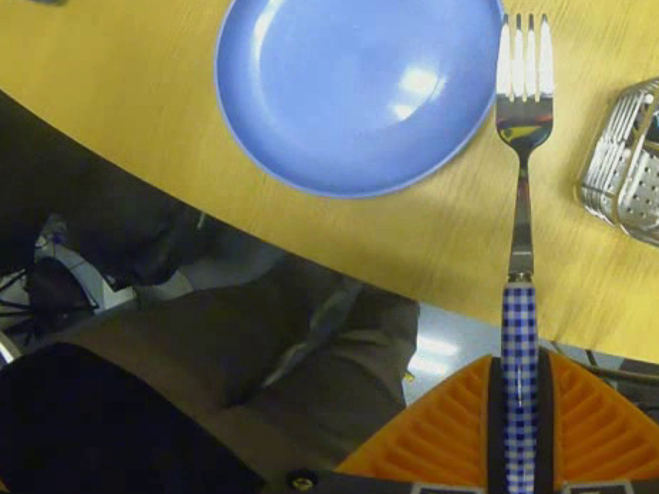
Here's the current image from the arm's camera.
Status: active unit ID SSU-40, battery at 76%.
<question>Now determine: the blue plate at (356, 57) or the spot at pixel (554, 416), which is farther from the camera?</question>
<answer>blue plate at (356, 57)</answer>
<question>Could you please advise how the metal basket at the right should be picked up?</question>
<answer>Grip it gently by its rim or wire frame and keep it upright so that anything inside doesn't spill.</answer>
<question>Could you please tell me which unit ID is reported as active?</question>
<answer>SSU-40</answer>
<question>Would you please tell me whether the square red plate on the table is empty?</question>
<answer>The plate does look empty, but it is round and blue rather than square and red.</answer>
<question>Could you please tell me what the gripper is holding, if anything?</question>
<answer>It is holding a fork by its checkered handle.</answer>
